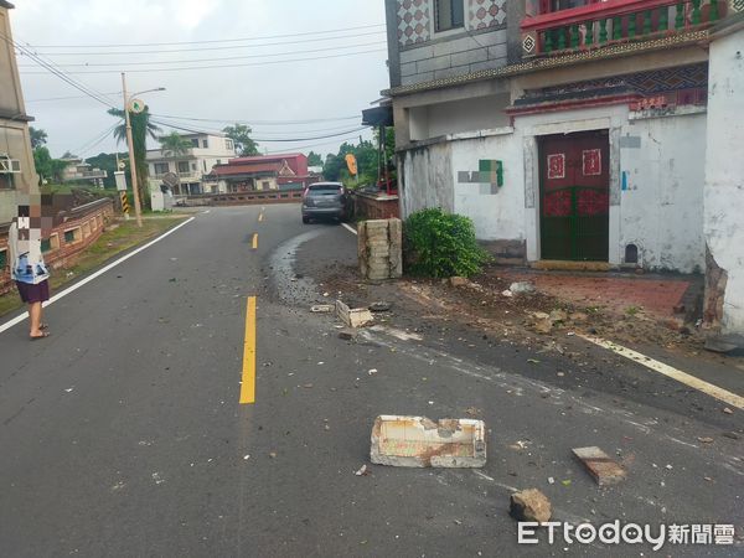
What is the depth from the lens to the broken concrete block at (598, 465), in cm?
387.5
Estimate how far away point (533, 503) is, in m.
3.410
